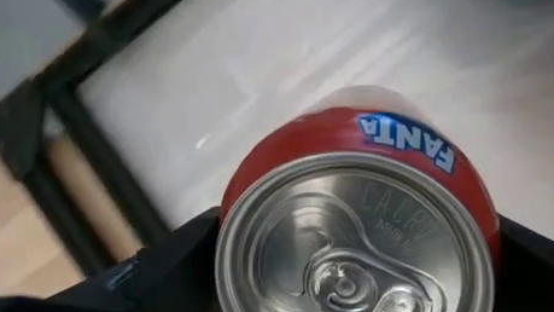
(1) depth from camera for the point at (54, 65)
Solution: around 13 inches
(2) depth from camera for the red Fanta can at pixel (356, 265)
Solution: around 3 inches
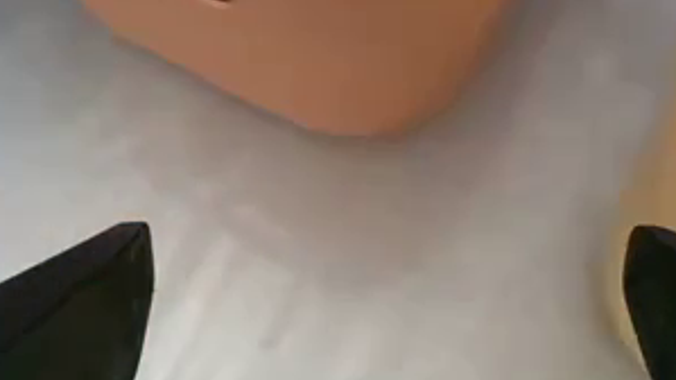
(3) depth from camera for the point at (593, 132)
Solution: around 10 inches
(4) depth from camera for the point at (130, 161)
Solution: around 10 inches
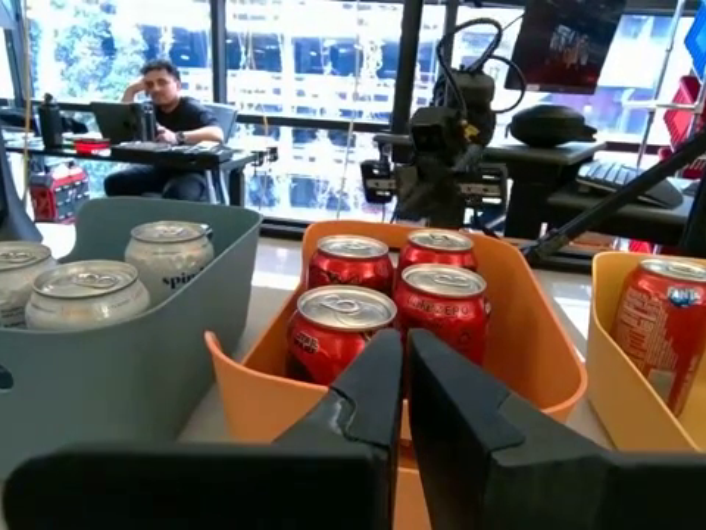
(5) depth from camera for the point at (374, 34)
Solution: around 102 inches
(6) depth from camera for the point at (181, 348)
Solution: around 12 inches
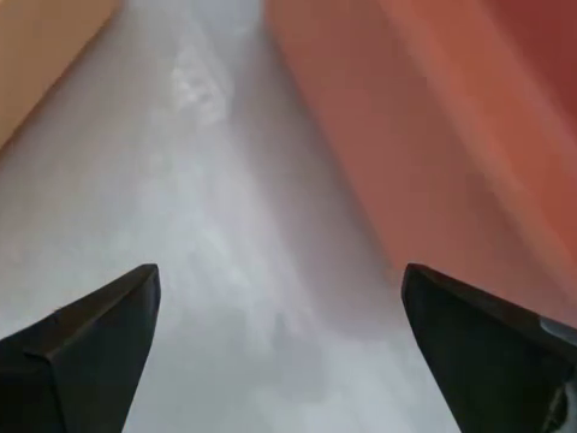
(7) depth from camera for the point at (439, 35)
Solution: around 11 inches
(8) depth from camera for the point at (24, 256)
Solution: around 7 inches
